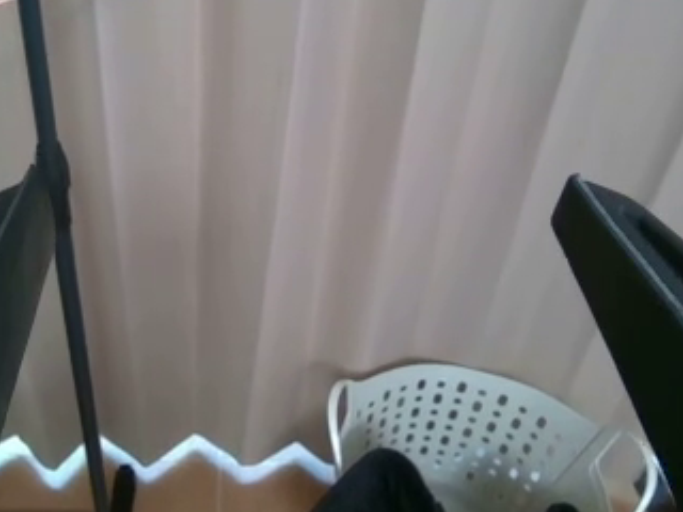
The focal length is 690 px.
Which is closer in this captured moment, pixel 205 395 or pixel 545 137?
pixel 545 137

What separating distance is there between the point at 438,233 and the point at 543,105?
233 mm

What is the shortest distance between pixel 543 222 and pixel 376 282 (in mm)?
252

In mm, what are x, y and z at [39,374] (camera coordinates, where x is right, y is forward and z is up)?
(-504, 1109, -199)

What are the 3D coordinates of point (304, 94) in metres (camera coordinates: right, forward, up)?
(-0.047, 0.846, 0.198)

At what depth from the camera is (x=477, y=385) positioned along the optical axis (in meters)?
1.23

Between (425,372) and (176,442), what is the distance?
0.51 meters

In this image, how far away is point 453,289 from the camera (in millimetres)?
1114

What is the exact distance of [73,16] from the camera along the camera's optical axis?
0.75 meters

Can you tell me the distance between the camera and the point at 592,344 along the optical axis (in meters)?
1.21

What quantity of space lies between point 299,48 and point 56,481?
96.3cm

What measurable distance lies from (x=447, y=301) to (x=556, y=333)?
7.95 inches

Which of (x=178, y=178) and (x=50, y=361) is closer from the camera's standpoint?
(x=178, y=178)

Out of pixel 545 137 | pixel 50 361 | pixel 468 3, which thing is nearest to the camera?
pixel 468 3

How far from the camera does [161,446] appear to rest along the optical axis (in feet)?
4.25

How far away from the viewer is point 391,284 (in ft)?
3.51

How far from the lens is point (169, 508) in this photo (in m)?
1.27

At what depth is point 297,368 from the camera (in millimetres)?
1214

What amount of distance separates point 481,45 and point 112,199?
508 mm

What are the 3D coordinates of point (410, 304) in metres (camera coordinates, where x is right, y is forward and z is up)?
(0.107, 1.119, -0.076)

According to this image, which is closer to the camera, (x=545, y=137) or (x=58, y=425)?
(x=545, y=137)

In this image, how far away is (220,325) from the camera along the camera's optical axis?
1141 millimetres

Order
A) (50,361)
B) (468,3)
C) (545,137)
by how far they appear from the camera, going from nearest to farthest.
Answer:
(468,3)
(545,137)
(50,361)
